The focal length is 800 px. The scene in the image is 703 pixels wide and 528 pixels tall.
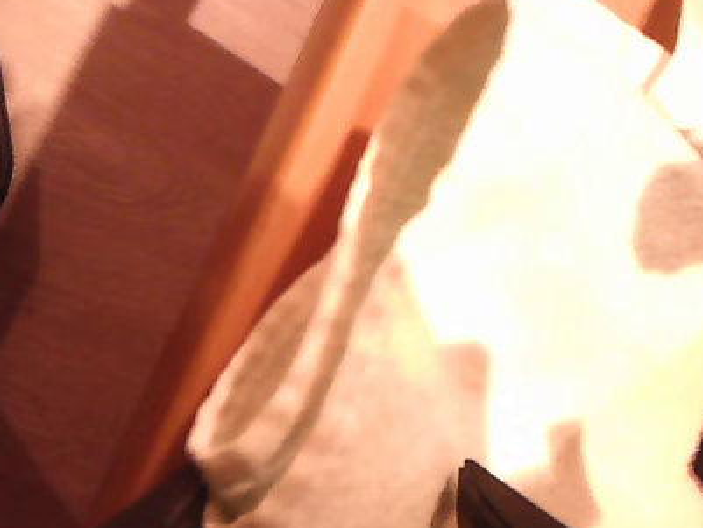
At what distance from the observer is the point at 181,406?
131 millimetres

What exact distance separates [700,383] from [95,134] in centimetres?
78.0

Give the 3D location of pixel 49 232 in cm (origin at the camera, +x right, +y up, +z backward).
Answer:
(-31.2, 3.3, -81.8)

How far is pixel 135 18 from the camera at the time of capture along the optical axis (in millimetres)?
880

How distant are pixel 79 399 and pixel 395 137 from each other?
2.461 ft

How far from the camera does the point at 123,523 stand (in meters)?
0.103

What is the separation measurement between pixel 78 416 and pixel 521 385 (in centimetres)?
74.7

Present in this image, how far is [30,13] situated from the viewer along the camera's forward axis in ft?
2.752

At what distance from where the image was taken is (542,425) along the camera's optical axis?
154 millimetres

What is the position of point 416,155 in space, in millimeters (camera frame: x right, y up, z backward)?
(11, 19, -140)

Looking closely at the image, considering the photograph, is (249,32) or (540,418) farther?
(249,32)

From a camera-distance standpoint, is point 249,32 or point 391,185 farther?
point 249,32

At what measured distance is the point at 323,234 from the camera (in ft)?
0.464

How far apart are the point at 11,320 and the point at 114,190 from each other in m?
0.173

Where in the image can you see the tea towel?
(537, 246)

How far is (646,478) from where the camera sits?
0.167 meters

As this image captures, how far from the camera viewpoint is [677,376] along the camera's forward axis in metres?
0.165

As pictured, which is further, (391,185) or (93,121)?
(93,121)
